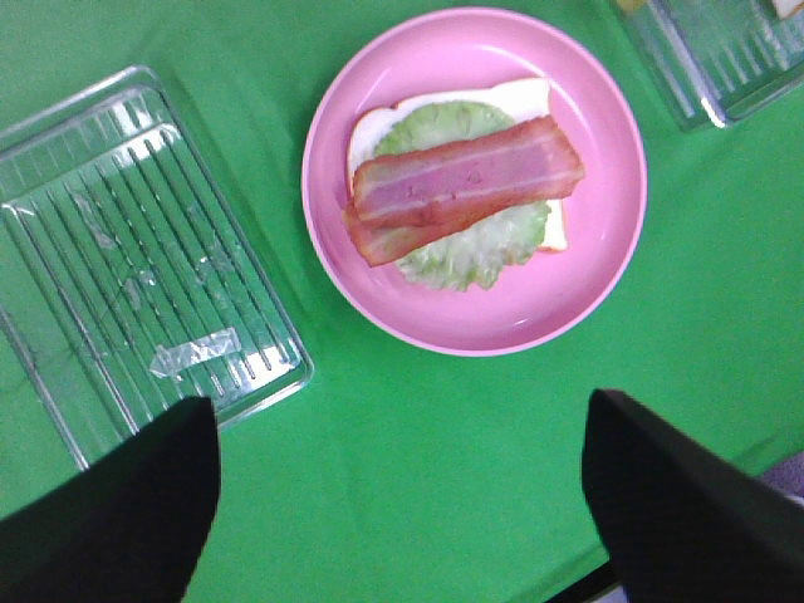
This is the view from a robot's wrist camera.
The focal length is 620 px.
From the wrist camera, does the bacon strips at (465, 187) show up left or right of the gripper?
right
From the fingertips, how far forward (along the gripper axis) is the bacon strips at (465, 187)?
approximately 263 millimetres
